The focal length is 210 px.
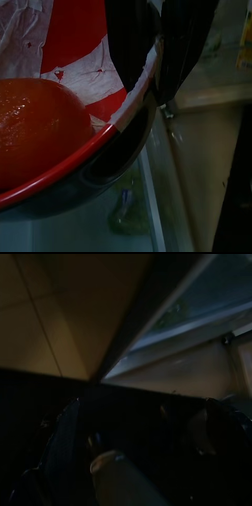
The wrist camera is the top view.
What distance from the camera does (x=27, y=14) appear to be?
132 mm

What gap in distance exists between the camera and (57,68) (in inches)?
5.85

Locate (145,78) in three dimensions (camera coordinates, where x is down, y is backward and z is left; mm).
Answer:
(-14, -61, -6)

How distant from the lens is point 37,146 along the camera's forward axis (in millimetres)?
91

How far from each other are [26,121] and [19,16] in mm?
82

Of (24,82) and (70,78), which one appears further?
(70,78)

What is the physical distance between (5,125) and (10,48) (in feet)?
0.247

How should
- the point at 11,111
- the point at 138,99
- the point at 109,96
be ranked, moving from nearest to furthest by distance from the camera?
the point at 138,99
the point at 11,111
the point at 109,96

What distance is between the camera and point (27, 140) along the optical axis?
0.293 feet

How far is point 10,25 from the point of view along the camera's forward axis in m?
0.134

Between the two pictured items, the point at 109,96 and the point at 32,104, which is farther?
the point at 109,96

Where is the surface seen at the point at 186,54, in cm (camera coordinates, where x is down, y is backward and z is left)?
(-2.4, -6.9, -2.0)

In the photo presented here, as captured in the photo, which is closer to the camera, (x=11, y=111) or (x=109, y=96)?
(x=11, y=111)

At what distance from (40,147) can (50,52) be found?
0.268 ft

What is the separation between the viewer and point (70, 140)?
0.098m

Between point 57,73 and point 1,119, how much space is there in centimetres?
6.8

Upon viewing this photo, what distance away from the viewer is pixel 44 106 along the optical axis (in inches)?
3.76

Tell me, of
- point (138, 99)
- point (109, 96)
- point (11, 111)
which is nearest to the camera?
point (138, 99)

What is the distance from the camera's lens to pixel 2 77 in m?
0.141

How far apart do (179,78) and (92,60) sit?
3.22 inches

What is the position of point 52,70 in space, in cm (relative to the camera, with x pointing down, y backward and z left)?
(-3.9, -14.9, 5.1)

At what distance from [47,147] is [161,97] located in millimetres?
52

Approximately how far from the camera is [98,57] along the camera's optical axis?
13.8 centimetres
